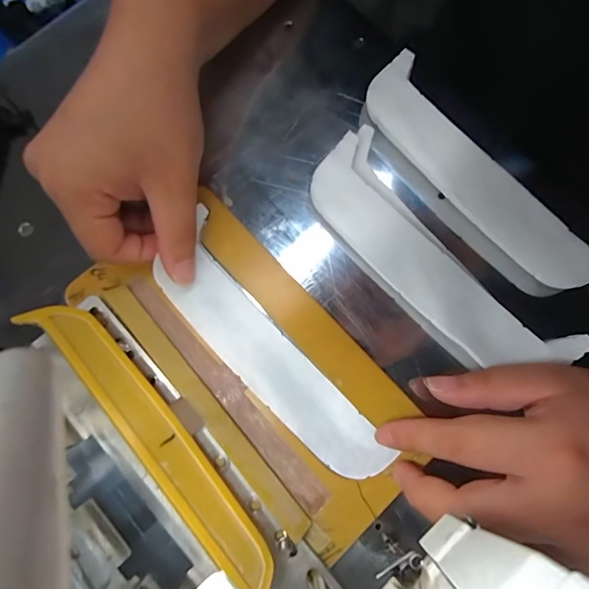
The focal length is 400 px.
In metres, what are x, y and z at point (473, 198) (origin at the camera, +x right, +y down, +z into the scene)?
(0.117, -0.063, 0.266)

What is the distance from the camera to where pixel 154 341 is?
239mm

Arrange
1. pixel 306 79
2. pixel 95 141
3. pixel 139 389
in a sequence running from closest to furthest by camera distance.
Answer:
pixel 95 141 < pixel 139 389 < pixel 306 79

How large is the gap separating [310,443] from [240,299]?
3.82 inches

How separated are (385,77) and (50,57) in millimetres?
243

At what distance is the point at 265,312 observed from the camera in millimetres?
256

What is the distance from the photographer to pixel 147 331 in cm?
24.0

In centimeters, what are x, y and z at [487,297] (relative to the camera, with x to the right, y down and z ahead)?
(12.1, 0.2, 25.7)

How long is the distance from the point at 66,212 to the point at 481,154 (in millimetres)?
252

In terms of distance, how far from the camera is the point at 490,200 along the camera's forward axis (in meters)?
0.265

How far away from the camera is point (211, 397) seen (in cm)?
23.2

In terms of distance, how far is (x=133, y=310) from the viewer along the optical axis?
242 millimetres

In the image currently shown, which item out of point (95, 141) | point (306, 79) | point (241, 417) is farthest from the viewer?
point (306, 79)

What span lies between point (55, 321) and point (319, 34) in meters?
0.276

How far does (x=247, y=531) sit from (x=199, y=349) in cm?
10.2

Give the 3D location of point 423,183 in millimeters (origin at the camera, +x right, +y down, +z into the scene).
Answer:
(91, -78, 285)

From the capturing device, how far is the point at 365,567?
0.230 m

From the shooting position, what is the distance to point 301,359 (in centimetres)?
25.0

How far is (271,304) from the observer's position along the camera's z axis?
258mm

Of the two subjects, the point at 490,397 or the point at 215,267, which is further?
the point at 215,267

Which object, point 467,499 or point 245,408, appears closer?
point 467,499

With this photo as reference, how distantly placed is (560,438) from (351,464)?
107 mm

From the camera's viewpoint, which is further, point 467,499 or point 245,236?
point 245,236
